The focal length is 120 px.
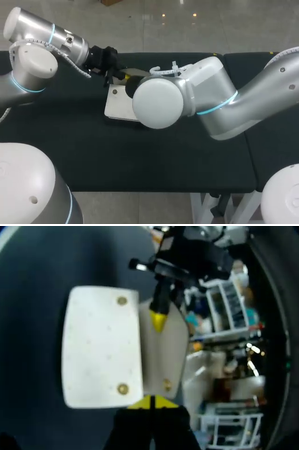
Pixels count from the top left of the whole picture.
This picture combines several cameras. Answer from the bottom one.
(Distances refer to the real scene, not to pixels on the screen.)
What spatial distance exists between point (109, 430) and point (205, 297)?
322.2 cm

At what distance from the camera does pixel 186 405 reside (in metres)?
2.364

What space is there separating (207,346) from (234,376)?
1902mm

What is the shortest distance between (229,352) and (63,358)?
416.0 cm

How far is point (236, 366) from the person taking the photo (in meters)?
3.289

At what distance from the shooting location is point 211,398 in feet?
11.761

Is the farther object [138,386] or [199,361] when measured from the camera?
[199,361]

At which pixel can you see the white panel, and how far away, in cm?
[100, 355], 17.7 cm

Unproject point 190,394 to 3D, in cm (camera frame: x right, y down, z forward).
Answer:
(100.2, 134.5, 260.9)

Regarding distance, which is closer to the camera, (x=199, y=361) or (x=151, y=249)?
(x=151, y=249)

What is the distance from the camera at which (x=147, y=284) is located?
0.448 metres

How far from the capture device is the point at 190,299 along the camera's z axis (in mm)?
2876

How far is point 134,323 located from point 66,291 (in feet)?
0.550

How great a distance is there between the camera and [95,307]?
189mm

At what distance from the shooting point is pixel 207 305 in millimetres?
2620

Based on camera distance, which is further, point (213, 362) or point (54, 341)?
point (213, 362)

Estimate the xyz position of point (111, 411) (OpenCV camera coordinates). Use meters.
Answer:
(-0.088, 0.164, 0.230)

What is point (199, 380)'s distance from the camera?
3263 mm
